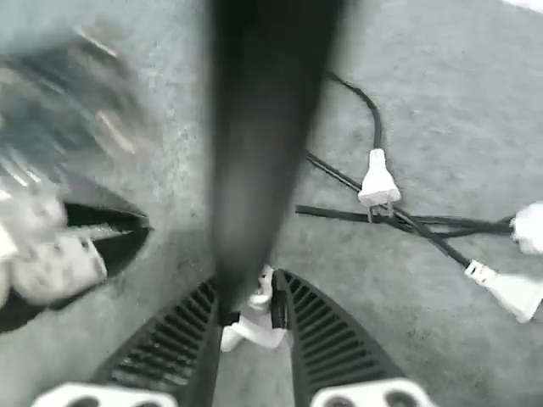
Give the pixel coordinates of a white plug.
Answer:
(265, 336)

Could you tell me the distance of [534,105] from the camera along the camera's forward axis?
27.5 centimetres

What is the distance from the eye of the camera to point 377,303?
0.225m

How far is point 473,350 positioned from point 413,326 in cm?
3.2

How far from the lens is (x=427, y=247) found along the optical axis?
238 mm

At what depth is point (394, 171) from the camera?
0.864 feet

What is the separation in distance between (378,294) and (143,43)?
31.6 cm

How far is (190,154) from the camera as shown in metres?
0.302

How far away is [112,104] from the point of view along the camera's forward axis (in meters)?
0.340

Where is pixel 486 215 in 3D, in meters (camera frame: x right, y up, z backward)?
(0.138, -0.011, -0.243)

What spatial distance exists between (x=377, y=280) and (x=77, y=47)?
1.167ft

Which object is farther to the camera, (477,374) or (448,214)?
(448,214)

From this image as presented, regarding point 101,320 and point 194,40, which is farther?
point 194,40

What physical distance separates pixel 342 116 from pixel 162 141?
144mm

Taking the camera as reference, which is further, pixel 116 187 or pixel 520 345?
pixel 116 187

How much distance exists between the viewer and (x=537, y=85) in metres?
0.283

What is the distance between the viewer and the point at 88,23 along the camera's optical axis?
40.2cm

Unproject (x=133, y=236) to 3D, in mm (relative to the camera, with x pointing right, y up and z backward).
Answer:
(-76, -22, -218)
